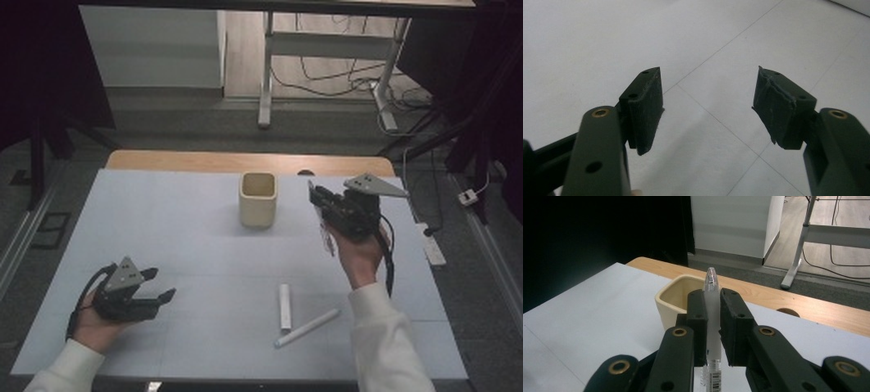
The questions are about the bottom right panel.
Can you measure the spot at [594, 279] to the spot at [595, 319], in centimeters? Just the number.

18.9

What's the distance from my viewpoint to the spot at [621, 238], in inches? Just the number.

44.6

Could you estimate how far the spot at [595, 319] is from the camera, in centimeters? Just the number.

39.5

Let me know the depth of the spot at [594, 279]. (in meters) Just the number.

0.533

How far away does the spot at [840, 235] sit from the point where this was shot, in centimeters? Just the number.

131.0

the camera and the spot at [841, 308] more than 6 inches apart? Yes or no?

yes

